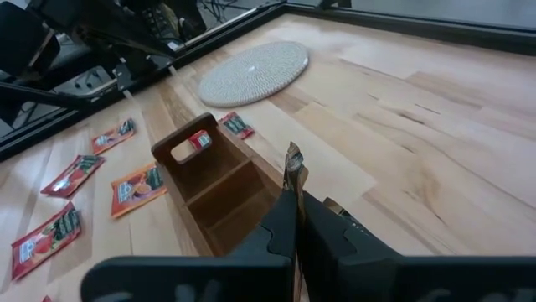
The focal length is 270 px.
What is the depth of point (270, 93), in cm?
38.9
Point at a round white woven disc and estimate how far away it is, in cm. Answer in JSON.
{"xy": [255, 74], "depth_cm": 44.4}
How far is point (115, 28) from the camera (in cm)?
20.0
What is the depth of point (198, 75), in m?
0.541
